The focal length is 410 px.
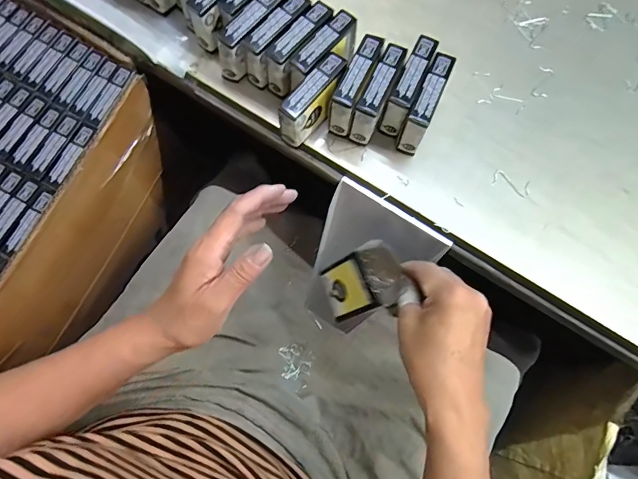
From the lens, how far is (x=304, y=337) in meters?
0.551

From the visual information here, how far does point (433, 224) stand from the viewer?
1.239ft

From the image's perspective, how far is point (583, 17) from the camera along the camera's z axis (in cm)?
43.8

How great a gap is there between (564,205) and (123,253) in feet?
1.702

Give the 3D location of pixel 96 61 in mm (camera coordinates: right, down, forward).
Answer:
(-231, -185, 430)

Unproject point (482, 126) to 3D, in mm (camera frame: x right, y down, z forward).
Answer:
(160, -110, 403)

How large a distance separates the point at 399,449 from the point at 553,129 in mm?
361

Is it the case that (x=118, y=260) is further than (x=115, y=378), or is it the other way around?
(x=118, y=260)

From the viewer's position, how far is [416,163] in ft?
1.279

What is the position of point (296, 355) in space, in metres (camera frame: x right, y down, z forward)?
(-0.030, 0.153, 0.545)

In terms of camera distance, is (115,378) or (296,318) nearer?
(115,378)

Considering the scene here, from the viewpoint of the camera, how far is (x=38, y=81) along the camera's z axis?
0.420 metres

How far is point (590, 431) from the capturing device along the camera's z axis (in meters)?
0.470

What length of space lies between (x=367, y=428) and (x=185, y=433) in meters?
0.210

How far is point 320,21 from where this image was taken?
0.362 metres

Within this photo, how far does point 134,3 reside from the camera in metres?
0.418

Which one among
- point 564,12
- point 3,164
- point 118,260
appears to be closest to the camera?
point 3,164

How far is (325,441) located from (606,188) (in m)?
0.373

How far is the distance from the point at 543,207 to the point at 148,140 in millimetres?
433

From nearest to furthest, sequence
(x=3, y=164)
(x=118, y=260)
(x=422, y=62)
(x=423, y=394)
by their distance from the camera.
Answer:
(x=423, y=394), (x=422, y=62), (x=3, y=164), (x=118, y=260)

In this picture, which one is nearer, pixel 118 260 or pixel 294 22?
pixel 294 22

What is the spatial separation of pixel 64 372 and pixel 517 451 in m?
0.586

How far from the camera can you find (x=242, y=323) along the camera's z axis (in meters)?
0.511
